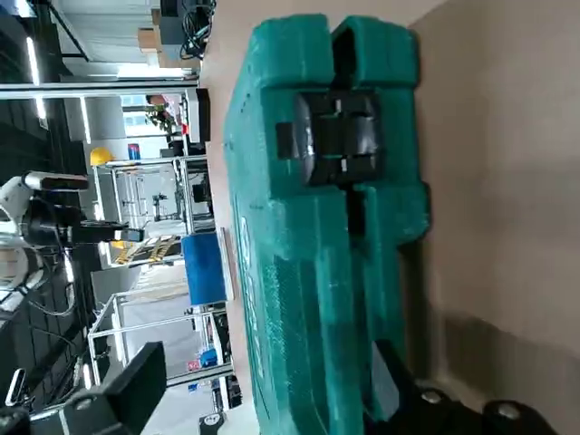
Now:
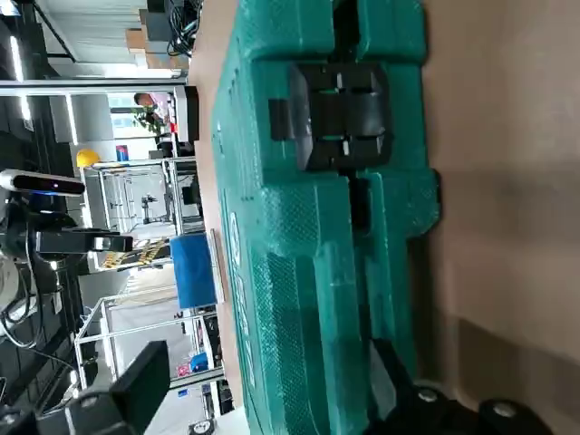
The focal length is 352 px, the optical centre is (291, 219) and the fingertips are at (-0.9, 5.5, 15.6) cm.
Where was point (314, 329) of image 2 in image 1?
[315, 324]
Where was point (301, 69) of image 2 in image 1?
[304, 96]
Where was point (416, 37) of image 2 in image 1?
[408, 66]
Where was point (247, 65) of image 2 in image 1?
[257, 93]
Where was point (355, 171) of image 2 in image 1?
[352, 185]
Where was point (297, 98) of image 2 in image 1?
[301, 122]
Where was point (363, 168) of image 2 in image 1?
[360, 181]
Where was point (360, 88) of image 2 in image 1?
[356, 112]
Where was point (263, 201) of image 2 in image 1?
[271, 211]
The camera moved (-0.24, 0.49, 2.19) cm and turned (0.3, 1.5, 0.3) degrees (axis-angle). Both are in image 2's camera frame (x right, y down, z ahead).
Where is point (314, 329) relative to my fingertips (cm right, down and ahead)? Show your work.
In image 1: (315, 324)
Lens distortion: small
With the camera's turn undone = (315, 324) rotated by (-0.3, -1.5, -0.3) degrees = (306, 326)
Disparity in x = 306 - 314 = -8 px, too small to triangulate
Depth by eye ~ 18.1 cm
Right of the camera = (x - centre x) * depth / focal length = (314 - 291) * 18.1 / 352 = 1.2 cm
Down from the camera = (y - centre y) * depth / focal length = (329 - 219) * 18.1 / 352 = 5.7 cm
From the fingertips = (right, down, depth) - fingertips = (1.2, 5.7, 18.1) - (-0.9, 5.5, 15.6) = (2.1, 0.2, 2.5) cm
Between the fingers? no
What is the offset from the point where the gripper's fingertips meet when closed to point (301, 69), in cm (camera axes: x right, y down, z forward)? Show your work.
In image 1: (304, 96)
Lens distortion: small
With the camera's turn undone = (304, 96) rotated by (-0.3, -1.5, -0.3) degrees = (294, 98)
Disparity in y = 98 - 69 = 29 px
Pixels from centre = 98 - 219 = -121 px
Depth = (focal length * move down - pixels from centre * move ahead) / disparity = (352 * 0.49 - (-121) * 2.19) / 29 = (172.48 - (-264.99)) / 29 = 437.47 / 29 = 15.1 cm
Right of the camera = (x - centre x) * depth / focal length = (301 - 291) * 15.1 / 352 = 0.4 cm
Down from the camera = (y - centre y) * depth / focal length = (69 - 219) * 15.1 / 352 = -6.4 cm
From the fingertips = (right, down, depth) - fingertips = (0.4, -6.4, 15.1) - (-0.9, 5.5, 15.6) = (1.3, -11.9, -0.5) cm
Between the fingers? no
